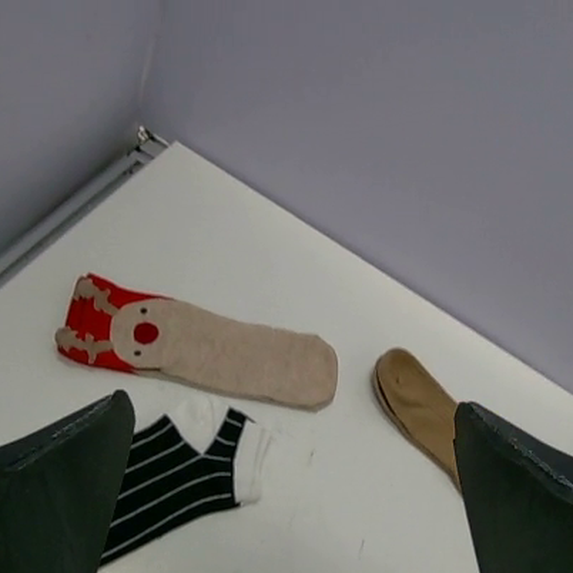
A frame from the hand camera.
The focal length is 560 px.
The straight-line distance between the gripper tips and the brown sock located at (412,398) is 16.6 in.
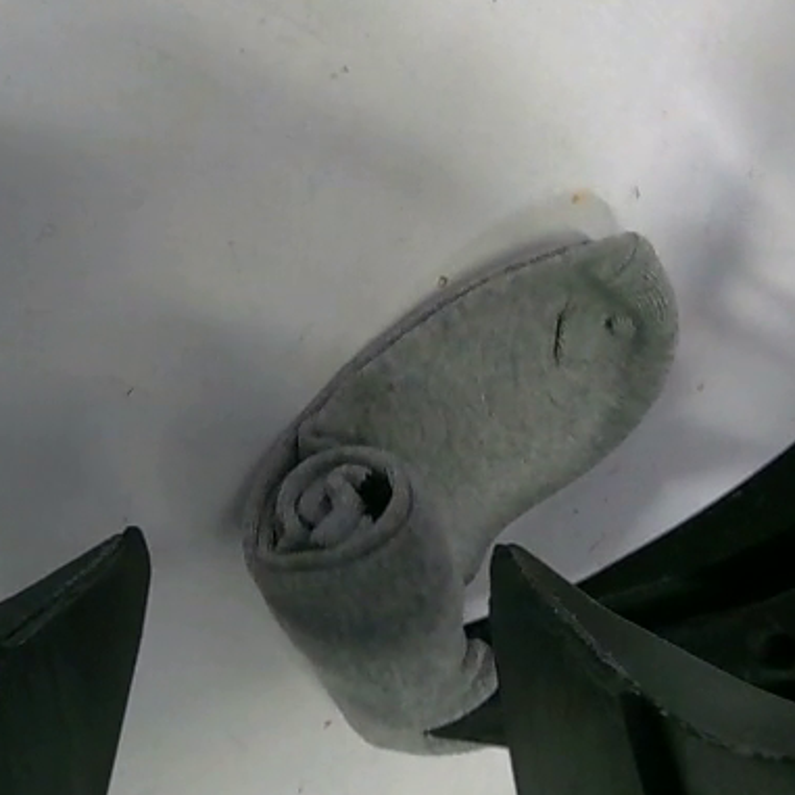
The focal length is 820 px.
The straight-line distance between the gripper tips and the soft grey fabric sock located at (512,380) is 3.1 in.
